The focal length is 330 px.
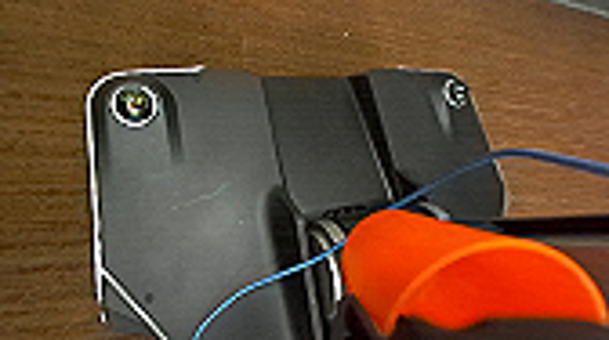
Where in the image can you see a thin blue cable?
(411, 197)

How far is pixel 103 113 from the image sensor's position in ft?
1.314

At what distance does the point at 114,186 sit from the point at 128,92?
0.120 m

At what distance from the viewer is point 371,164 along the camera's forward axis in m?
0.549

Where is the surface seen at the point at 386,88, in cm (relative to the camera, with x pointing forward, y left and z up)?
(57.1, -14.2, 14.2)

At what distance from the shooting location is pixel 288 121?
0.529m

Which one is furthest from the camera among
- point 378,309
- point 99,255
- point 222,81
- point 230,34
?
point 230,34

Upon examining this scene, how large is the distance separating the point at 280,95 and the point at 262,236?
24.7cm

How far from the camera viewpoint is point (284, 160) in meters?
0.499

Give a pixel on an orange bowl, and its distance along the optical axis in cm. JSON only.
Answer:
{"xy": [458, 273], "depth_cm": 17.6}

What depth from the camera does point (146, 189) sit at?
1.286 ft

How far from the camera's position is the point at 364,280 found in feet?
0.499

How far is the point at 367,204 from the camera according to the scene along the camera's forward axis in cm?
51.9

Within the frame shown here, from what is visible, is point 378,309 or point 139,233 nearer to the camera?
point 378,309

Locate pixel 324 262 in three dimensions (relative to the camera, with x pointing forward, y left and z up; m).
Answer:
(0.358, -0.022, -0.101)

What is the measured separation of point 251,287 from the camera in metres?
0.386

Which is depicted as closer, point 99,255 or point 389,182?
point 99,255

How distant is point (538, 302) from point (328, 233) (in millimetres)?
229

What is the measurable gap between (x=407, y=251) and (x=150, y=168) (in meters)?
0.349
